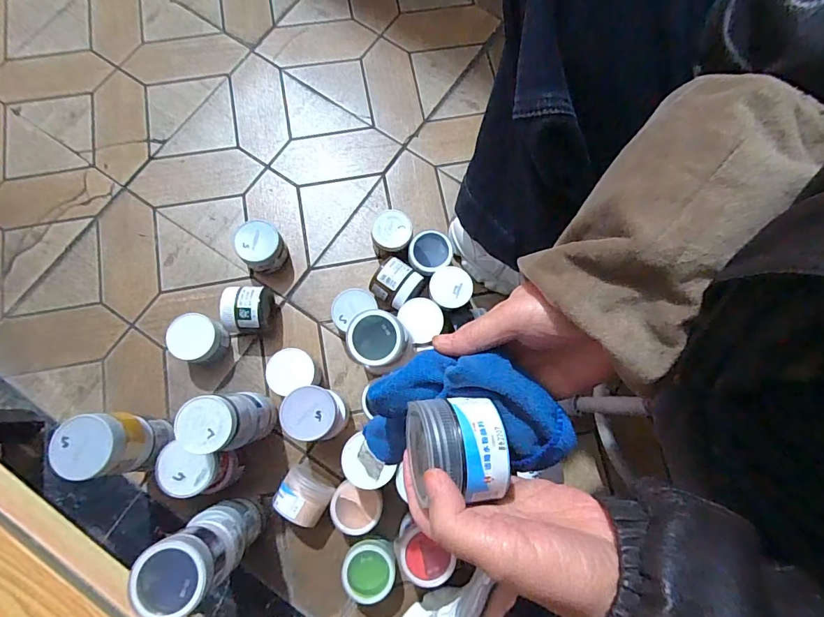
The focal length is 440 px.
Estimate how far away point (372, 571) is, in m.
0.488
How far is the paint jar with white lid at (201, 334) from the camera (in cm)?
57.1
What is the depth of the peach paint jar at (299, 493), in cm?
52.8
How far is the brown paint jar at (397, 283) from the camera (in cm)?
59.4
